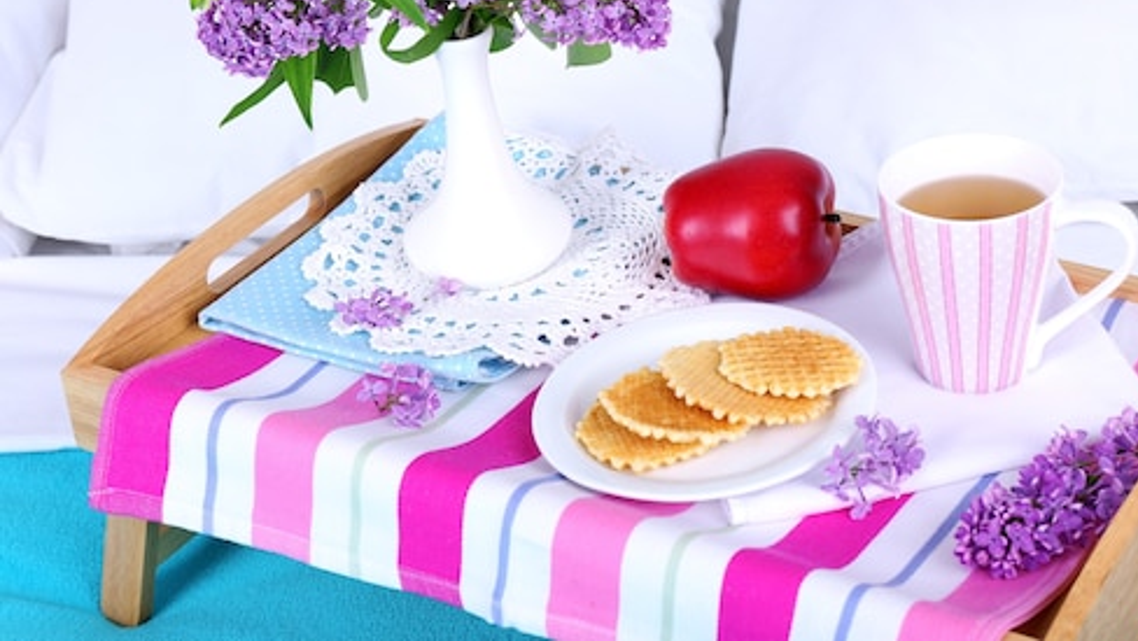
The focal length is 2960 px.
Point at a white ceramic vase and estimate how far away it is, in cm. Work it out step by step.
Position in the image: (483, 189)
Endpoints: (460, 40), (497, 285)
Size in the image = √((497 − 460)² + (285 − 40)²) = 248 px
True size ≈ 12.7 cm
Depth = focal length × true size ÷ size in the image = 2960 × 12.7 ÷ 248 = 151.6 cm
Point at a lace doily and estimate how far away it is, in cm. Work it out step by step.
Position in the image: (525, 308)
Endpoints: (311, 280), (665, 248)
Size in the image = √((665 − 311)² + (280 − 248)²) = 355 px
True size ≈ 18.4 cm
Depth = focal length × true size ÷ size in the image = 2960 × 18.4 ÷ 355 = 153.4 cm
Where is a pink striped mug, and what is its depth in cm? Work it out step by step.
Position in the image: (985, 255)
Endpoints: (975, 136), (994, 390)
Size in the image = √((994 − 975)² + (390 − 136)²) = 255 px
True size ≈ 11.9 cm
Depth = focal length × true size ÷ size in the image = 2960 × 11.9 ÷ 255 = 138.1 cm
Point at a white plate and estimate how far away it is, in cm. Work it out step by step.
Position in the image: (719, 462)
Endpoints: (532, 413), (875, 402)
Size in the image = √((875 − 532)² + (413 − 402)²) = 343 px
True size ≈ 16.0 cm
Depth = focal length × true size ÷ size in the image = 2960 × 16.0 ÷ 343 = 138.1 cm
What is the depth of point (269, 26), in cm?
140.1
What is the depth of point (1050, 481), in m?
1.318
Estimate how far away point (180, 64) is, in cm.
191.3
